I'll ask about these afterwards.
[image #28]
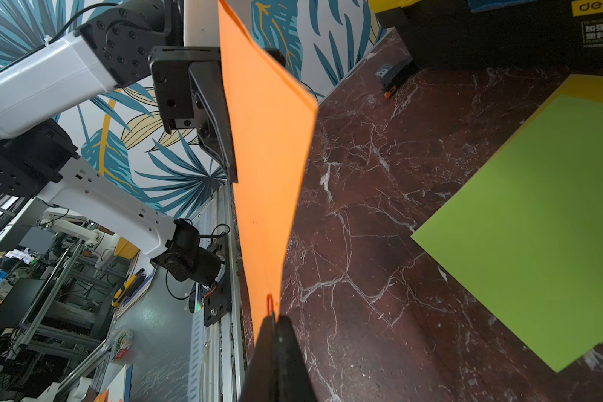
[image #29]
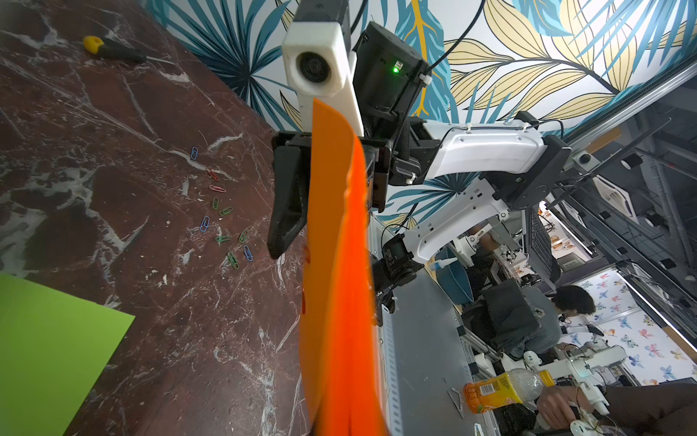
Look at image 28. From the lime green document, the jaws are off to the left as seen in the photo.
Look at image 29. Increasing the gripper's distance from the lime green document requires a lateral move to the right.
